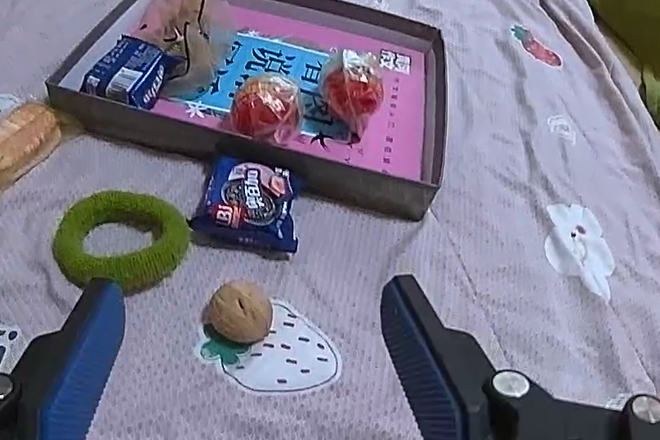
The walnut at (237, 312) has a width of 3.5 cm.
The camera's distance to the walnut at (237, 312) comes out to 24.7 cm.
